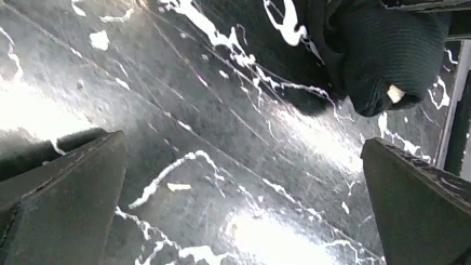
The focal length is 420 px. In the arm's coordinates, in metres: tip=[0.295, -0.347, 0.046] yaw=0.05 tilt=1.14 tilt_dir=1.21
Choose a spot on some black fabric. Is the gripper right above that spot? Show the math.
Black fabric: at (373, 47)
Where the gripper would land: (190, 147)
Gap right in the picture ≈ 0.082 m
Gap up in the picture ≈ 0.049 m
Picture right, in the arm's axes = (cos(yaw), sin(yaw)) = (cos(0.05), sin(0.05)) = (0.999, 0.050)
Picture up, in the arm's axes = (-sin(yaw), cos(yaw)) = (-0.050, 0.999)
Move = gap right × picture right + gap up × picture up = 0.082 × (0.999, 0.050) + 0.049 × (-0.050, 0.999) = (0.079, 0.053) m
New position = tip + move = (0.295, -0.347) + (0.079, 0.053) = (0.374, -0.294) m
Length of the move = √(0.079² + 0.053²) = 0.095 m
Lined up (within 0.02 m)? 0.095 ≥ 0.02, so no
